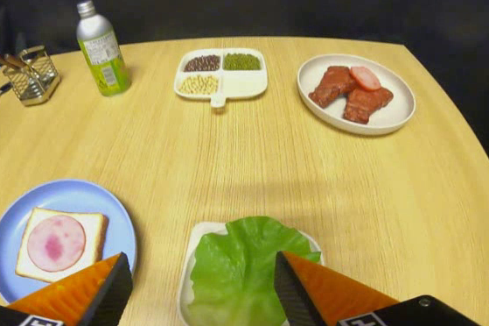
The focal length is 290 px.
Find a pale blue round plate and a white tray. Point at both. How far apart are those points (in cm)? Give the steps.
Pale blue round plate: pixel (70, 195), depth ≈ 33.0 cm
White tray: pixel (241, 84), depth ≈ 46.0 cm
Offset across the image ≈ 29.7 cm
Depth offset = 46.0 − 33.0 = 13.0 cm
Straight-line distance = √(offset across the image² + depth offset²) = √(29.7² + 13.0²) = 32.4 cm
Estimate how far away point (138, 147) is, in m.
0.406
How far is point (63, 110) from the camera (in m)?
0.503
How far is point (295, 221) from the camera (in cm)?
29.1
